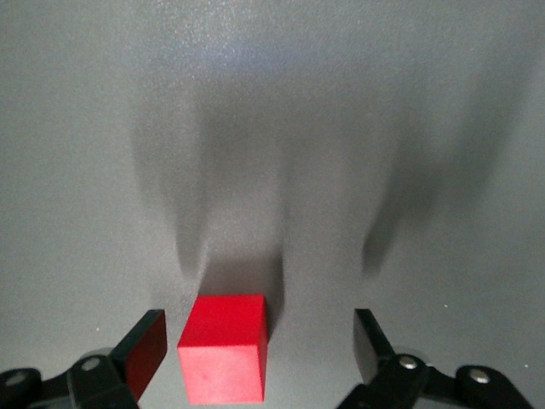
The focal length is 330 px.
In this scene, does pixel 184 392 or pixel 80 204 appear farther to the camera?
pixel 184 392

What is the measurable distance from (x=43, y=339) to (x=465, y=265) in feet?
0.73

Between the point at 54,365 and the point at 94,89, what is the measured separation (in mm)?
157

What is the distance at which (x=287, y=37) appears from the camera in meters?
0.12

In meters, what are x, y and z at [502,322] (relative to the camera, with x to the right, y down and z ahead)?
(0.115, 0.059, 0.165)

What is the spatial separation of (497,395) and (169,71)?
5.94 inches

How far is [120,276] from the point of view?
0.16 m

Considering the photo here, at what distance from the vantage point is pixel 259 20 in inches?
4.76

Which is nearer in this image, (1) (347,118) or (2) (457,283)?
(1) (347,118)

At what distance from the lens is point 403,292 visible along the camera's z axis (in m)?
0.16

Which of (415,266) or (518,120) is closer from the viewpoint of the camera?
(518,120)

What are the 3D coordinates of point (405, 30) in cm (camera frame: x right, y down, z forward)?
(4.8, -6.5, 12.0)

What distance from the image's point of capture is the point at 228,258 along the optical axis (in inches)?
6.20

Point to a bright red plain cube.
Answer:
(222, 357)

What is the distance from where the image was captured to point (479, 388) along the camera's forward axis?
0.299 feet

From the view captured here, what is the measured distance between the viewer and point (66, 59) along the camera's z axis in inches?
5.04

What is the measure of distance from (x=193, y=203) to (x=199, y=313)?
52mm

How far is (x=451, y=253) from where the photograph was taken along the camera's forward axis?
152mm
